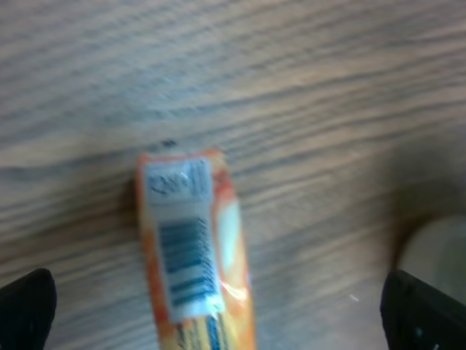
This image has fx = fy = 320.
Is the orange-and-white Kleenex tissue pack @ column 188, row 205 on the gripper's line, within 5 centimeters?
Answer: Yes.
